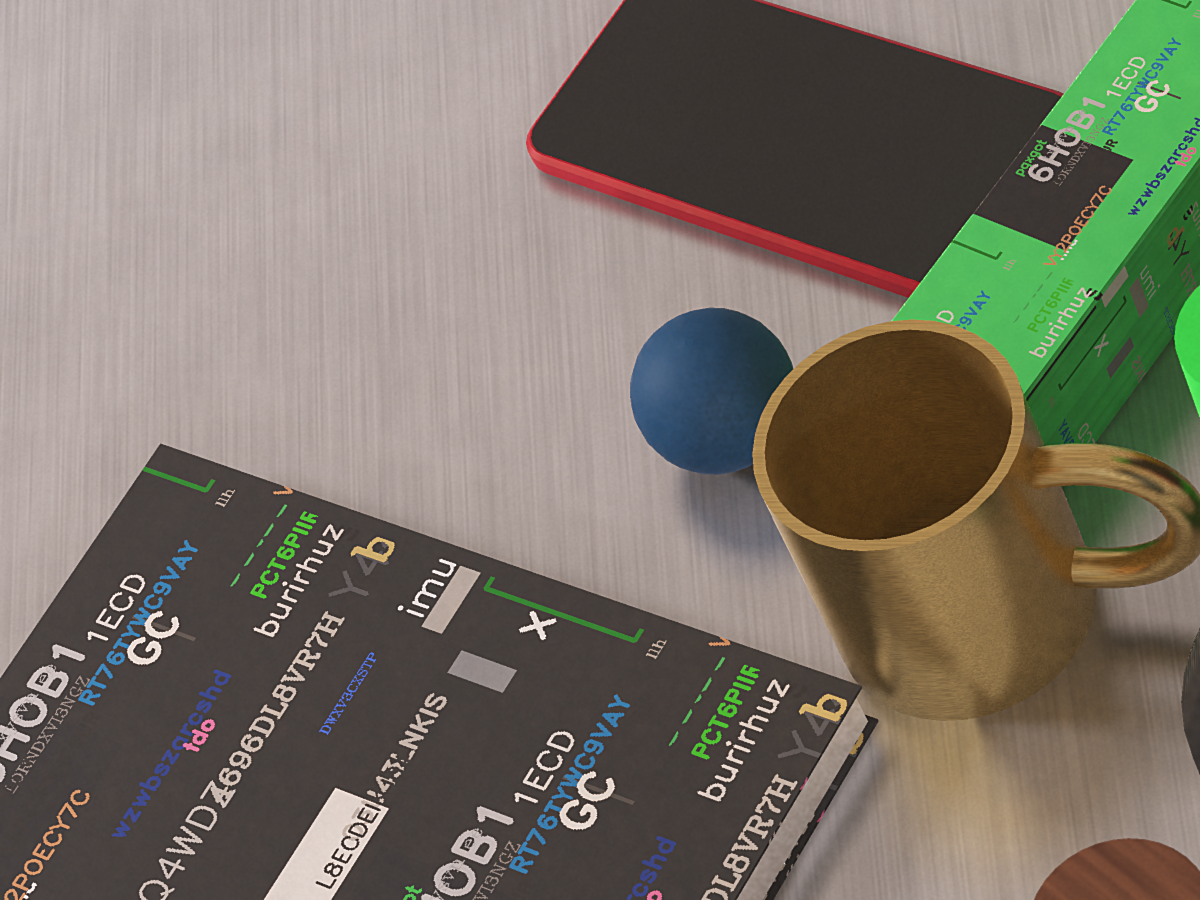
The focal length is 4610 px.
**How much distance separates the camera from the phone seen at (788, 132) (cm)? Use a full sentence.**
From the viewpoint of this photo, the phone seen at (788, 132) is 124.2cm away.

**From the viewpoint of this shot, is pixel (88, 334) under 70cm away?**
no

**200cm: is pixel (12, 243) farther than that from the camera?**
no

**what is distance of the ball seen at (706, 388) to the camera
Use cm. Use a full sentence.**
The distance from the camera to the ball seen at (706, 388) is 116.1cm.

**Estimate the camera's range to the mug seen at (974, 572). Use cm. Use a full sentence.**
Measured from the camera, the mug seen at (974, 572) is 108.1cm away.

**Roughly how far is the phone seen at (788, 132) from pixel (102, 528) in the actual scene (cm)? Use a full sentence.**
The vector from the phone seen at (788, 132) to pixel (102, 528) has a length of 21.3cm.

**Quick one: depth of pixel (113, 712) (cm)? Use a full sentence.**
The distance between the camera and pixel (113, 712) comes out to 118.8cm.

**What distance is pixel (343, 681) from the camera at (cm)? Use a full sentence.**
Measured from the camera, pixel (343, 681) is 117.1cm away.

